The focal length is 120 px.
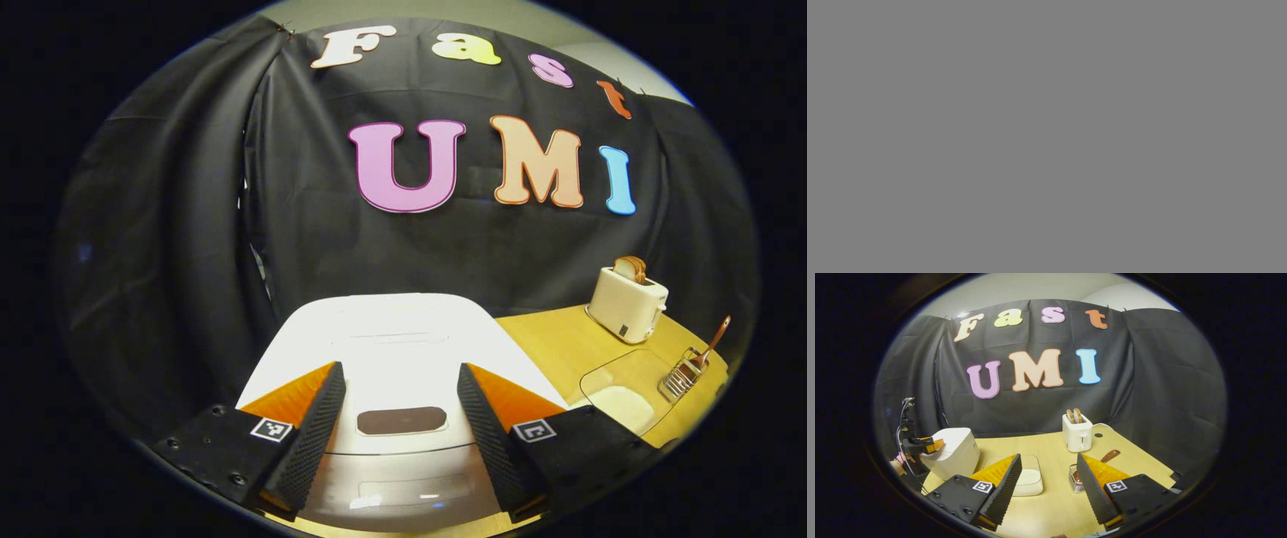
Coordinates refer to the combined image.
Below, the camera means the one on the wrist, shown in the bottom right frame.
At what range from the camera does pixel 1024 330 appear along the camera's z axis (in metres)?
0.66

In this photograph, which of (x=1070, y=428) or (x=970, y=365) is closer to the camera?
(x=1070, y=428)

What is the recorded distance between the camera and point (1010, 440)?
680 millimetres

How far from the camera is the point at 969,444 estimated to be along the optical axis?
1.285ft

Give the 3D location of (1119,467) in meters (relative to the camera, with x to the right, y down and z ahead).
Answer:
(0.308, 0.294, 0.395)

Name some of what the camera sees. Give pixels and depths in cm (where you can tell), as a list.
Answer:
- wooden spoon [1110, 455]
- white toaster [1077, 433]: 51.2 cm
- wire chopstick holder [1075, 481]
- wooden table [1051, 501]
- cooker [953, 451]

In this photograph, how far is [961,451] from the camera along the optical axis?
0.32 meters

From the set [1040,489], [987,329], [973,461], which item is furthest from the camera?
[987,329]

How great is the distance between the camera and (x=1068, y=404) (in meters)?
0.83

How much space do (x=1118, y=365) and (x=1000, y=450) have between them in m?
1.08

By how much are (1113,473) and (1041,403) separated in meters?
0.75

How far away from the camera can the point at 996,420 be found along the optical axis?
0.81m

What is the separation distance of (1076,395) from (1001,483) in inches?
31.50

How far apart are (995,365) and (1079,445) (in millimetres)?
780

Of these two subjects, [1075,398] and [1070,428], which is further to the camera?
[1075,398]

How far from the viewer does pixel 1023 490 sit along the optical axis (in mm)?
275

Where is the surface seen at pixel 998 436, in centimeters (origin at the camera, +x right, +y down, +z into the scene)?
(-41.2, 25.1, 84.2)

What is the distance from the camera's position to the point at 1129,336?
2.324 feet
